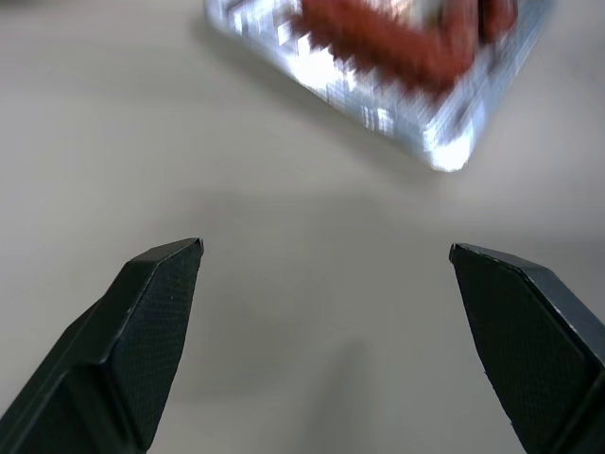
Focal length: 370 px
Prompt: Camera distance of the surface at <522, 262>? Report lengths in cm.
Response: roughly 7.8 centimetres

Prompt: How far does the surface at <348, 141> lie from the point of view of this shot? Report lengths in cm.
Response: roughly 16.5 centimetres

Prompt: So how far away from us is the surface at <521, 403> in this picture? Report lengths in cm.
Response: roughly 7.0 centimetres

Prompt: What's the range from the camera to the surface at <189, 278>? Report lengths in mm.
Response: roughly 92 millimetres

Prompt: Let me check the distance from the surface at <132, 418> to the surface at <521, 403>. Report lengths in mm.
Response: roughly 70 millimetres

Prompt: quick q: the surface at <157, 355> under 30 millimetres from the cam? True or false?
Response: false

